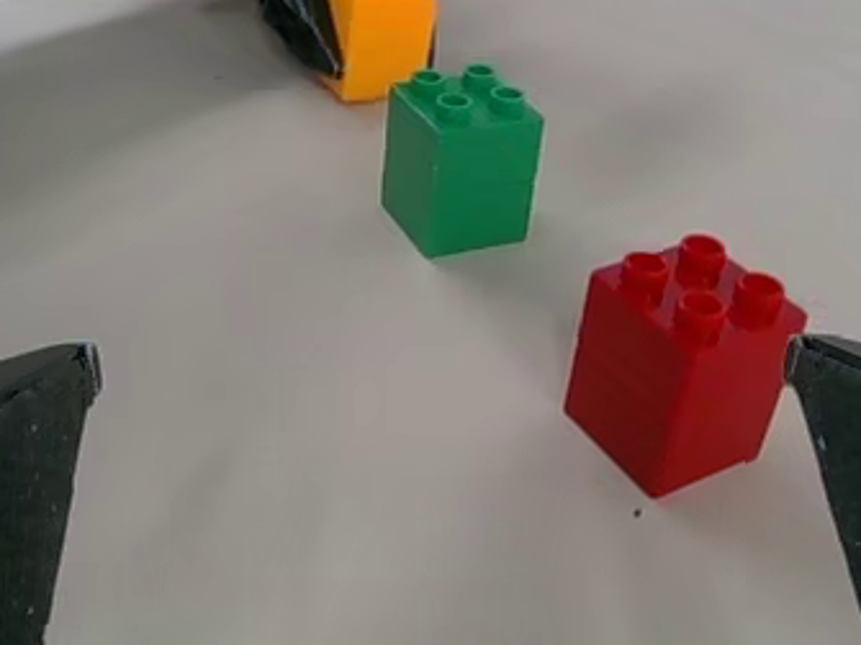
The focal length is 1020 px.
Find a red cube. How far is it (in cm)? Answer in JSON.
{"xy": [679, 358], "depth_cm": 19.0}
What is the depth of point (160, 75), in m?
0.36
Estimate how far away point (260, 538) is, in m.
0.19
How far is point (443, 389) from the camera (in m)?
0.23
